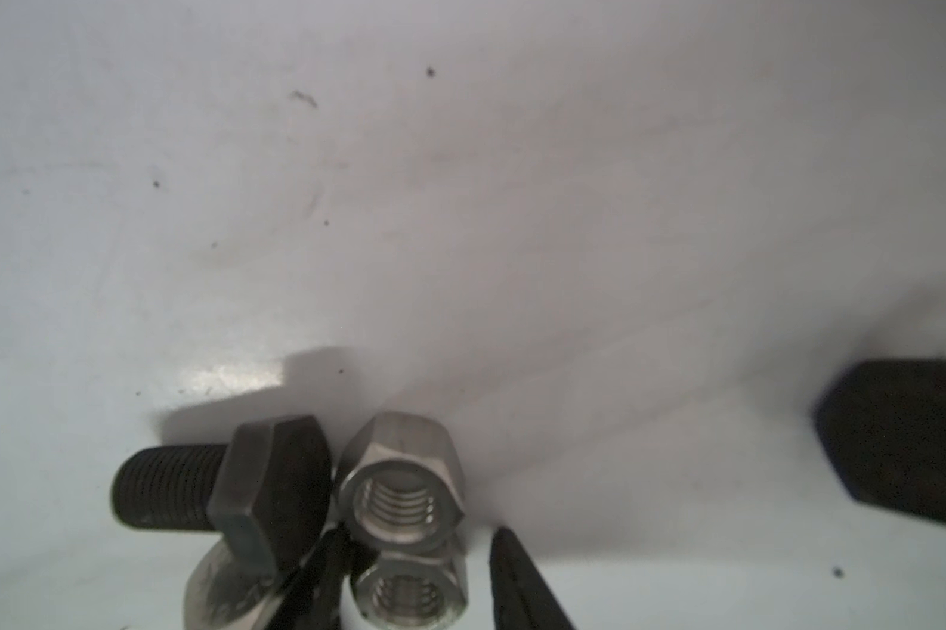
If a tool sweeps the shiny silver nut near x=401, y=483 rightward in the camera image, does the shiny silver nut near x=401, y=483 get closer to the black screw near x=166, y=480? no
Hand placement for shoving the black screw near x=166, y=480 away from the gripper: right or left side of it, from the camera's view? right
